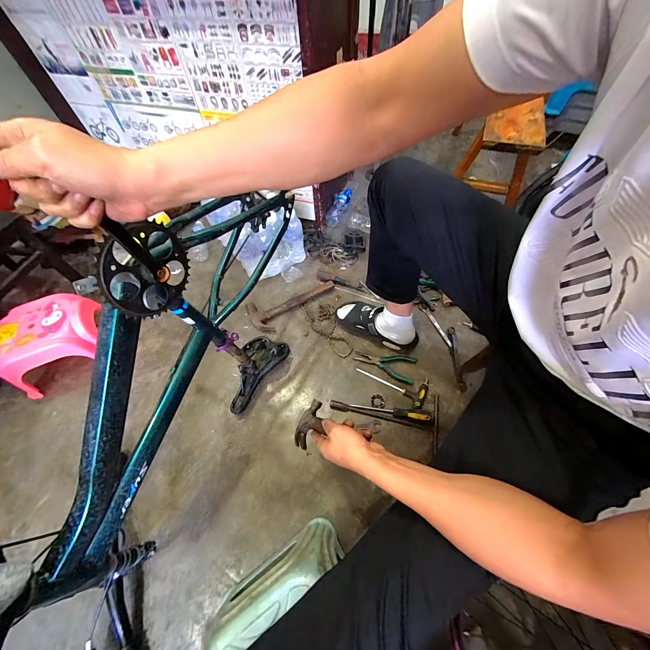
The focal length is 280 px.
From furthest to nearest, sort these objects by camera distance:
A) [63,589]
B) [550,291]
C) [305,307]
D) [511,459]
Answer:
1. [305,307]
2. [63,589]
3. [511,459]
4. [550,291]

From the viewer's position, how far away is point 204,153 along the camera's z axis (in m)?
0.268

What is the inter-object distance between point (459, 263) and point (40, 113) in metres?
1.645

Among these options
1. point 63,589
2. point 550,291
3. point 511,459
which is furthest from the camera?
point 63,589

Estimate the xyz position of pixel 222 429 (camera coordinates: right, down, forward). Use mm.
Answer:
(-285, 293, 770)

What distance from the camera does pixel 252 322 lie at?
3.054ft

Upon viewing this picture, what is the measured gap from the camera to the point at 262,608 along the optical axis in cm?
42.4

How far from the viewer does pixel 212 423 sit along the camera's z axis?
779mm

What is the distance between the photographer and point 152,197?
0.900 ft

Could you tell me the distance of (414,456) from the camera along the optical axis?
724 mm

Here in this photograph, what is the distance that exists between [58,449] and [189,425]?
0.350m

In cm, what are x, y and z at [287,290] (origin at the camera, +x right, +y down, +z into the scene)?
(-13.8, -12.6, 101.8)

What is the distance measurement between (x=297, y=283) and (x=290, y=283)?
0.026m

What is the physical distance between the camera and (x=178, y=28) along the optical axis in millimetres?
776

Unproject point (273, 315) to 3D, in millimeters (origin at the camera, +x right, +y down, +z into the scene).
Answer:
(-176, -34, 946)

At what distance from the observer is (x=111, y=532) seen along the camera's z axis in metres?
0.493

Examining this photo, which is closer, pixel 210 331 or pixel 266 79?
pixel 210 331

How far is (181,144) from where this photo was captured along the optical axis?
26.1 cm

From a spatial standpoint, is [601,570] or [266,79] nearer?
[601,570]

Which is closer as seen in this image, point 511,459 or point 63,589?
point 511,459

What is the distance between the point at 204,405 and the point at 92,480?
0.381m

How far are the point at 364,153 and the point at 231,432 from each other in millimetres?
742

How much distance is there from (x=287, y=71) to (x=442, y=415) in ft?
3.471
